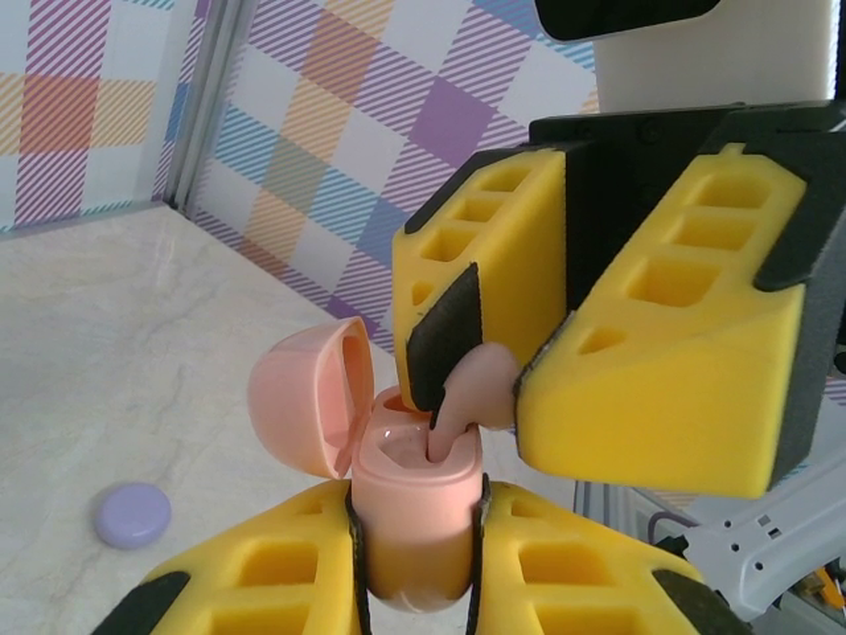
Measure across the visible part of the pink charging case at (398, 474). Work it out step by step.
True size ≈ 5.1 cm
Endpoints: (296, 335), (471, 574)
Apparent size = √((471 − 296)² + (574 − 335)²) = 296 px
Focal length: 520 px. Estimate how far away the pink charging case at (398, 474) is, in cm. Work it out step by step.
Distance = focal length × true size / apparent size = 520 × 5.1 / 296 = 9.0 cm
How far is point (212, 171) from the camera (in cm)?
81.2
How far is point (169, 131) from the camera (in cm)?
75.0
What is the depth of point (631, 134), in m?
0.12
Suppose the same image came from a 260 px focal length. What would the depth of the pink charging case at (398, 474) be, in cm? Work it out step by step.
Distance = focal length × true size / apparent size = 260 × 5.1 / 296 = 4.5 cm
